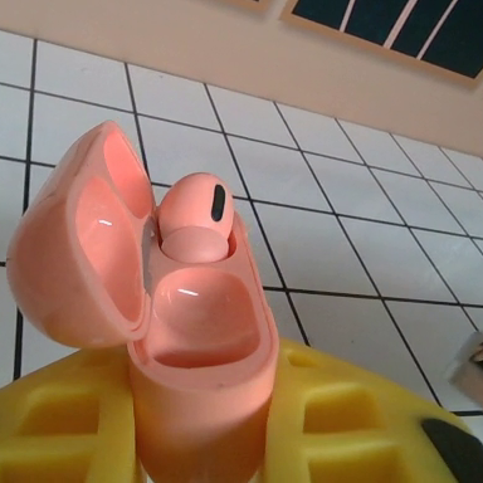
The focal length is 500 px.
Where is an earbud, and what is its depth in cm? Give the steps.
Location: (196, 213)
Opposite edges: (157, 218), (233, 218)
Size in the image = 233 - 157 = 76 px
Actual size ~ 1.5 cm
Depth = focal length * actual size / size in the image = 500 * 1.5 / 76 = 9.9 cm
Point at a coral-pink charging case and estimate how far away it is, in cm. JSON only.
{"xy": [93, 281], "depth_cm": 6.3}
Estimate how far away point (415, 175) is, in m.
0.64
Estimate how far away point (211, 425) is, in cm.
6.5
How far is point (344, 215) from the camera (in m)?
0.50
